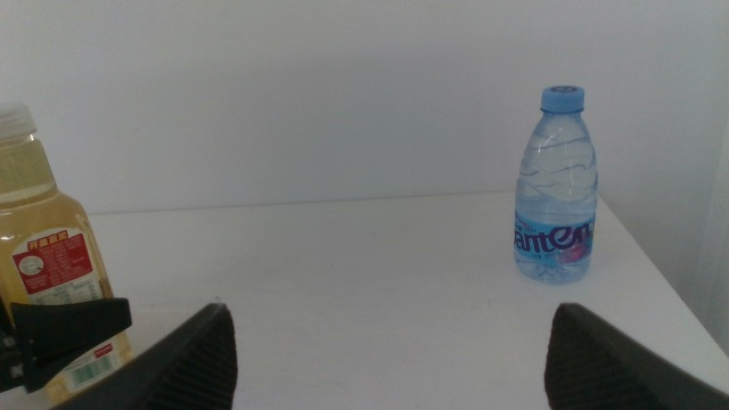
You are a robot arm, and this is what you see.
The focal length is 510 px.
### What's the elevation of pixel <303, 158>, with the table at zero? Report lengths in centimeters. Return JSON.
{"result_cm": 6.3}

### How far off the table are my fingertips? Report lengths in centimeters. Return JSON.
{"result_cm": 18.2}

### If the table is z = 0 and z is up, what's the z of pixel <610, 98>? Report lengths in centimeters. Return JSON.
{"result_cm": 11.0}

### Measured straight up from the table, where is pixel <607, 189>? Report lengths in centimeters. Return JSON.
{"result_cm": 0.0}

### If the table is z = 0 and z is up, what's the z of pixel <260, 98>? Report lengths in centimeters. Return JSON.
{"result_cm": 13.8}

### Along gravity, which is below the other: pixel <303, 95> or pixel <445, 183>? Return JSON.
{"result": "pixel <445, 183>"}

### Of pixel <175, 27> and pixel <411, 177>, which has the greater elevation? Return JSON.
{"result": "pixel <175, 27>"}

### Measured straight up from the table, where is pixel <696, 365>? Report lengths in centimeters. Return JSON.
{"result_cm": 0.0}

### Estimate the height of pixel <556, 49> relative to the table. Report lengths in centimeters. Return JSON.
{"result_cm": 16.6}

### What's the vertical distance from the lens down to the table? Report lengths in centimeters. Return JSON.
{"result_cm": 26.1}

